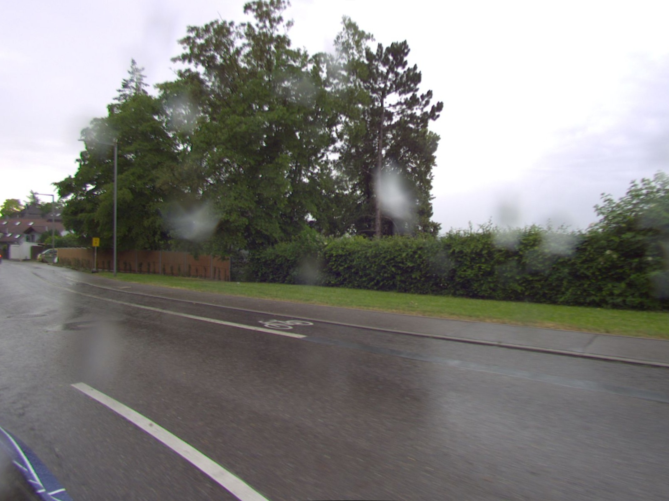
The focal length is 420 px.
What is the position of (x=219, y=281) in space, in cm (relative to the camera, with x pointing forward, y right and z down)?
(3063, -831, 220)

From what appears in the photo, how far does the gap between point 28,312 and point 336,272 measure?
35.8 feet

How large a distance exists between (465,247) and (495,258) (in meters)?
1.28

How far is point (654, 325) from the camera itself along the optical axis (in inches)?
312

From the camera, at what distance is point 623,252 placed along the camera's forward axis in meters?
11.2

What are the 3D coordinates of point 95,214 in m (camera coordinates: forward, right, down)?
(34.16, -19.04, -2.82)

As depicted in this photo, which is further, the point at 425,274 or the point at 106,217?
the point at 106,217

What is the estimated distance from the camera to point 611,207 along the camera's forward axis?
1131cm

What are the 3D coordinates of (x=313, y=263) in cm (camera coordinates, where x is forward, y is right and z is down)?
(1953, -93, 57)

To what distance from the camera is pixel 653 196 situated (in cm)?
1115

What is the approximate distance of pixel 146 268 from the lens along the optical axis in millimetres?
33905

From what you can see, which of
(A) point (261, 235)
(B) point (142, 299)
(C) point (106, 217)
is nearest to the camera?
(B) point (142, 299)

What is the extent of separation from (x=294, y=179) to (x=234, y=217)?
5380mm

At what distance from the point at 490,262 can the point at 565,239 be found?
235cm

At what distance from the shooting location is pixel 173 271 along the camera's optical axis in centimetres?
3281

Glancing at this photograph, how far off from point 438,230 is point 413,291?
2070 cm

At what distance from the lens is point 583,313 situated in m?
10.1

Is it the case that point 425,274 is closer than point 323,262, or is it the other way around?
point 425,274

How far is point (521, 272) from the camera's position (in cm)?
1319

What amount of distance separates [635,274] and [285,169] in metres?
15.8

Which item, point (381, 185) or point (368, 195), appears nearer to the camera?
point (381, 185)

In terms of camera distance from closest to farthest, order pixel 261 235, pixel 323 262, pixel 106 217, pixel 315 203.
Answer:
pixel 323 262
pixel 261 235
pixel 315 203
pixel 106 217

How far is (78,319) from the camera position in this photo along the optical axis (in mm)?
11557
